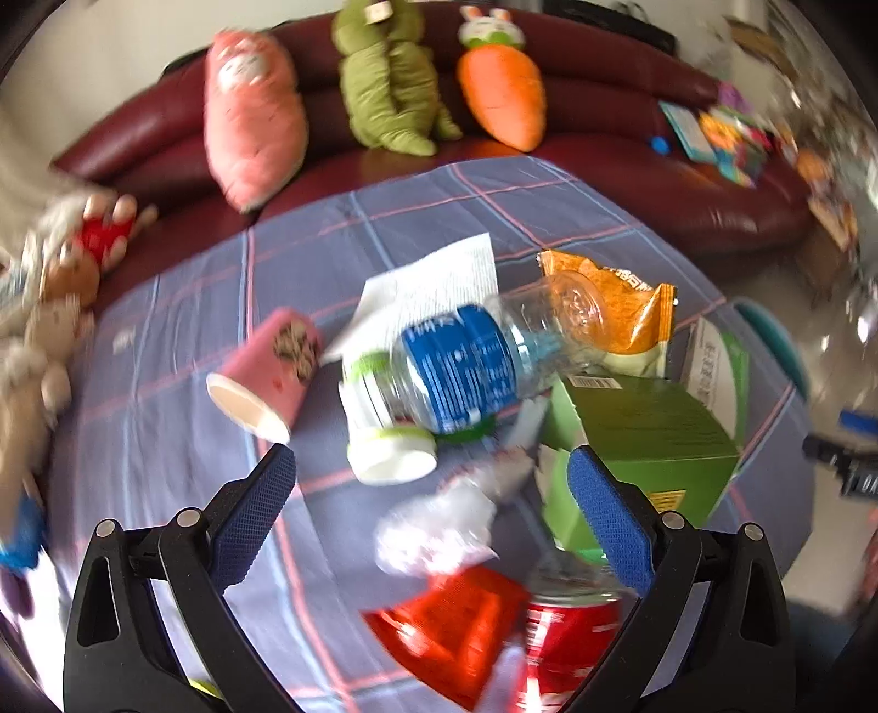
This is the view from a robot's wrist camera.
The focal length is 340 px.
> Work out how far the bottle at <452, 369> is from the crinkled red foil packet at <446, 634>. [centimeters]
~14.1 cm.
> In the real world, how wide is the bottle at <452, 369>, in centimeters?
~5.9 cm.
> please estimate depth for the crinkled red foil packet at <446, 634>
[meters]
~0.131 m.
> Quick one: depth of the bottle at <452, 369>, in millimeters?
~162 mm.
